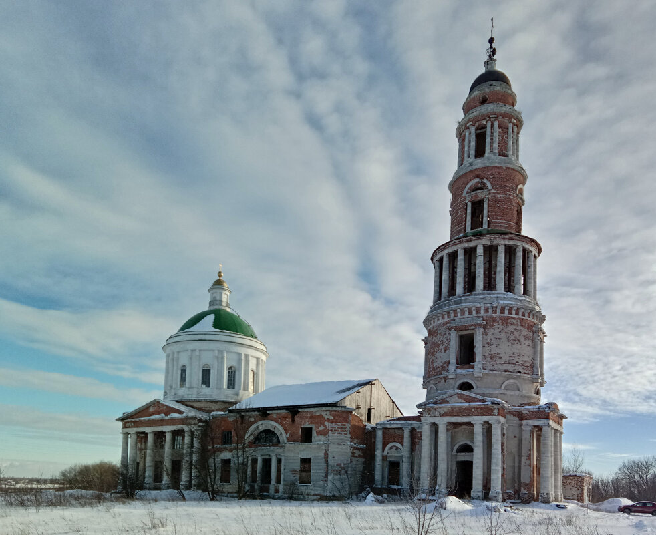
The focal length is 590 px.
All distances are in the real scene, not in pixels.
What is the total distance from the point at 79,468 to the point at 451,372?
49.8 meters

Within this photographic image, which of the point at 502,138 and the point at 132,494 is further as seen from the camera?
the point at 502,138

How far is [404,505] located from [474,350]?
1126 centimetres

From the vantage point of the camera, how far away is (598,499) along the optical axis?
68.1 meters

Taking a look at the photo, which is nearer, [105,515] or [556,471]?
[105,515]

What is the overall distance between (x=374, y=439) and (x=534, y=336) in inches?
465

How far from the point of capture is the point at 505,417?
100 ft

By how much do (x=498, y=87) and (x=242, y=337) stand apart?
89.5 feet

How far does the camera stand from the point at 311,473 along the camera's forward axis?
1358 inches

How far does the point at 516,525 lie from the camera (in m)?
18.6

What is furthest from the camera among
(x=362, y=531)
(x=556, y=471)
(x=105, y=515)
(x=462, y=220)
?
(x=462, y=220)

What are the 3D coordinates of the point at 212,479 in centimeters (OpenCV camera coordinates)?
(-670, 1231, 3428)

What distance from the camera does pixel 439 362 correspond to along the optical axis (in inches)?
1359

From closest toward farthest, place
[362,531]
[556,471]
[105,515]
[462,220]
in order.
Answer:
[362,531]
[105,515]
[556,471]
[462,220]

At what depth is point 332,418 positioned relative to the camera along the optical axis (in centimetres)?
3494

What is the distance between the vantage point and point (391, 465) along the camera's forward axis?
35.0m

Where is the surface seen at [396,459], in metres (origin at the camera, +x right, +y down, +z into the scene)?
(4.01, 11.21, 34.50)

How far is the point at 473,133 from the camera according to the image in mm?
38312

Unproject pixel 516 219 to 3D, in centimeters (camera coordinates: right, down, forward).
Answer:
(1168, -299, 3662)

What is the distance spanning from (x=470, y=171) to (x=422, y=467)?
1838 centimetres

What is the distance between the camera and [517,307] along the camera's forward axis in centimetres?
3331

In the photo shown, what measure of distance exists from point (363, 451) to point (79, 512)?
61.4 ft
